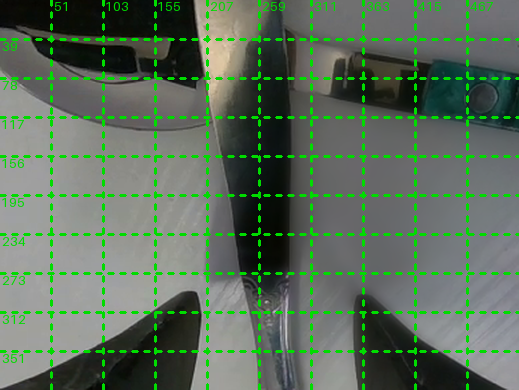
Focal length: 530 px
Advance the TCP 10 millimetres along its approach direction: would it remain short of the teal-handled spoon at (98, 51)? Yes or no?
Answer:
yes
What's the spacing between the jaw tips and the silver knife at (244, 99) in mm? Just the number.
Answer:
59
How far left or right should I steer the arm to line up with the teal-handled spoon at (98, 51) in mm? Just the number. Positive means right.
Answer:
-37
